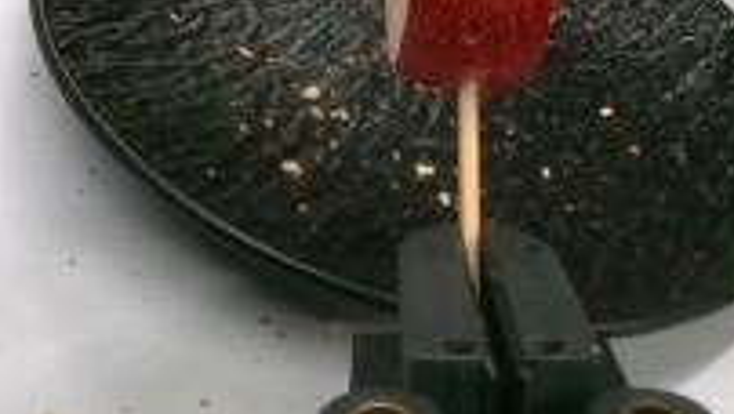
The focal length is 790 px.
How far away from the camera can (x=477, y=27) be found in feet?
0.29

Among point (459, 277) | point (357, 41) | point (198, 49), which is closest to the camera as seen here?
point (459, 277)

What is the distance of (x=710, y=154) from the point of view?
21.2 cm

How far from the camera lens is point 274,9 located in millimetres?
219

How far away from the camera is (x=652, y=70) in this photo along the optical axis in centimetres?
23.9

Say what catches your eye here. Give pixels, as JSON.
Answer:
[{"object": "thin wooden skewer", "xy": [466, 168]}]

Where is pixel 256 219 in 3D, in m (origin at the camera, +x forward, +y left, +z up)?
(0.151, 0.021, -0.003)

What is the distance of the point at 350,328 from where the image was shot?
0.16 metres

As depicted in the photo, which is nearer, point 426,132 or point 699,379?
point 699,379

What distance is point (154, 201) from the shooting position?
0.18 meters

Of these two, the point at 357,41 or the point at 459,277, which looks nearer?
the point at 459,277

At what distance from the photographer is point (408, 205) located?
6.94 inches

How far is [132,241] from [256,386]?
0.04 meters

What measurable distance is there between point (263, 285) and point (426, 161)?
51 mm

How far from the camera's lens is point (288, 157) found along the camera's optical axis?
17.6 cm

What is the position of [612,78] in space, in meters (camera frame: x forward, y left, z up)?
(0.235, -0.073, 0.038)

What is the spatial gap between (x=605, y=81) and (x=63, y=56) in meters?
0.15

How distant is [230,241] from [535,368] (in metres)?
0.09
